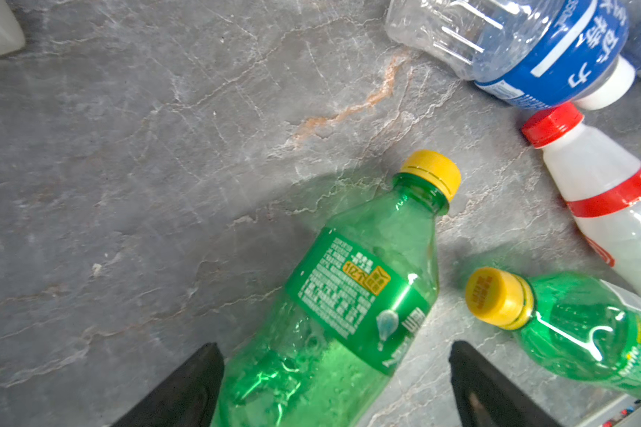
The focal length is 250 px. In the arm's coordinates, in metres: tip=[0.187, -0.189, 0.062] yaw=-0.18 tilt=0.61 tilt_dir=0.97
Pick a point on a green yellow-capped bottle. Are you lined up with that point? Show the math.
Green yellow-capped bottle: at (355, 298)
Spot straight below the gripper: (329, 361)
Error right in the picture ≈ 0.008 m
Error up in the picture ≈ 0.023 m
Picture right, in the arm's axes = (cos(yaw), sin(yaw)) = (cos(-0.18), sin(-0.18)) = (0.984, -0.179)
Picture up, in the arm's axes = (-sin(yaw), cos(yaw)) = (0.179, 0.984)
Move = error right × picture right + error up × picture up = 0.008 × (0.984, -0.179) + 0.023 × (0.179, 0.984) = (0.012, 0.021) m
New position = tip + move = (0.187, -0.189) + (0.012, 0.021) = (0.199, -0.168) m
Distance to move = √(0.012² + 0.021²) = 0.024 m
Lined up (within 0.02 m)? 0.024 ≥ 0.02, so no
